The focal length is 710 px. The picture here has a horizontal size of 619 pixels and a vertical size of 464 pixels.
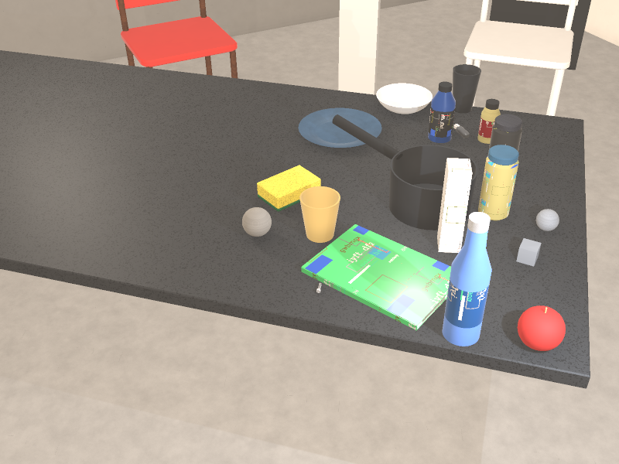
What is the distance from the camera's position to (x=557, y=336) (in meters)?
1.079

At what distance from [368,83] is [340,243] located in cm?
180.3

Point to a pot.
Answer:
[416,172]

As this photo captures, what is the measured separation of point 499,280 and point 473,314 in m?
0.193

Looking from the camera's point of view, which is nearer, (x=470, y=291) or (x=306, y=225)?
(x=470, y=291)

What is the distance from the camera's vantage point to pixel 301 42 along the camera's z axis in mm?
4327

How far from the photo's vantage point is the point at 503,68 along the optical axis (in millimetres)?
3991

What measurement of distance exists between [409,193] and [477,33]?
6.881ft

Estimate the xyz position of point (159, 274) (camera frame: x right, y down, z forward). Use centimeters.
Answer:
(-27.1, 7.8, 127.7)

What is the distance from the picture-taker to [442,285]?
4.026 ft

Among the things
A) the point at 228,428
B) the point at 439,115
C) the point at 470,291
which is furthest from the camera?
the point at 228,428

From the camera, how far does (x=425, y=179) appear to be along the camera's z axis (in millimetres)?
1497

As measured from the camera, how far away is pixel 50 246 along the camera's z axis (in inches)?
53.09

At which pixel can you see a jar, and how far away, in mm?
(498, 182), 1340 mm

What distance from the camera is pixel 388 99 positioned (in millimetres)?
1813

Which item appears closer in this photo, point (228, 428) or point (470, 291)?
point (470, 291)

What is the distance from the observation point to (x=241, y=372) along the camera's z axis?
2187mm

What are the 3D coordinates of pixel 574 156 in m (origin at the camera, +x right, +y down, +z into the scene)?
(0.599, -0.171, 1.594)

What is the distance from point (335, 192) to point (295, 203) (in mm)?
142
